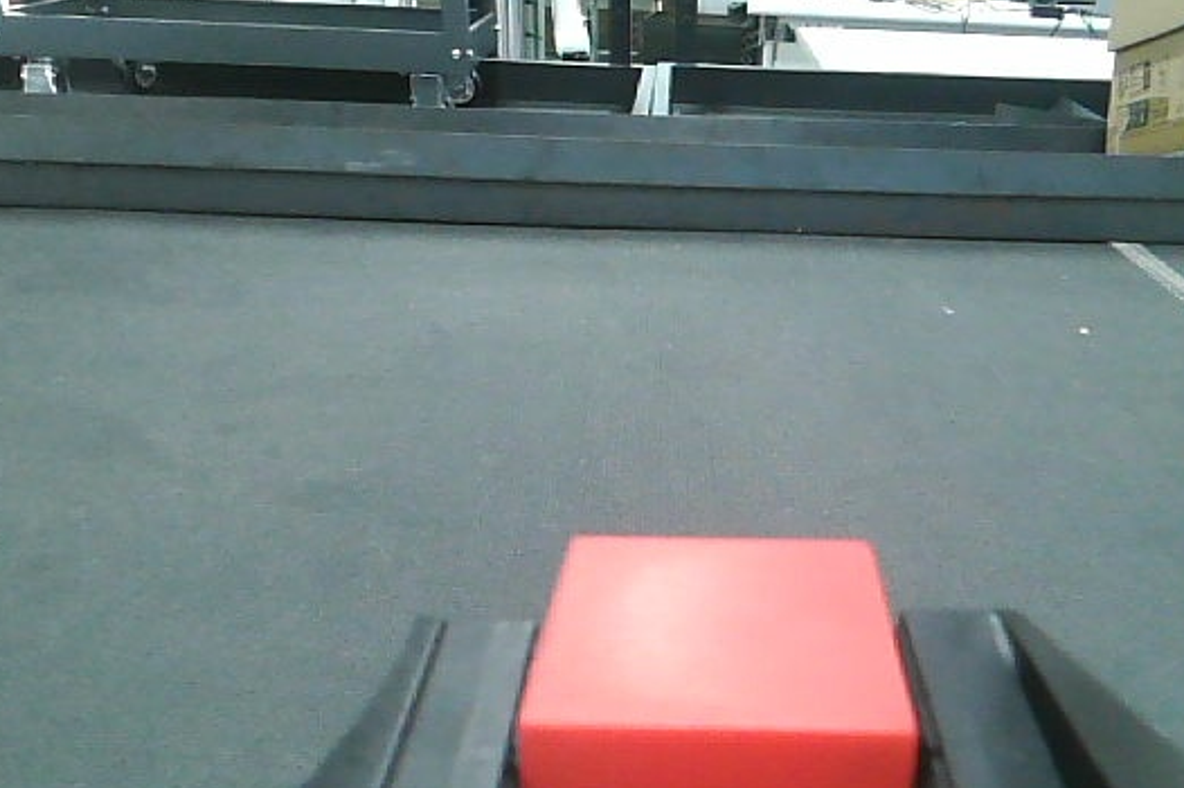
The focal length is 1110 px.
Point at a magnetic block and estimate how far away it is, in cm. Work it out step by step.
Pixel: (721, 737)
Endpoints: (521, 750), (917, 750)
Apparent span = 917 - 521 = 396 px
True span ≈ 3.1 cm
Distance from the camera = focal length * true span / apparent span = 1110 * 3.1 / 396 = 8.7 cm
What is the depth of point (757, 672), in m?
0.093
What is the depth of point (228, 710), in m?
0.419
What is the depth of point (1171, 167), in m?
0.935
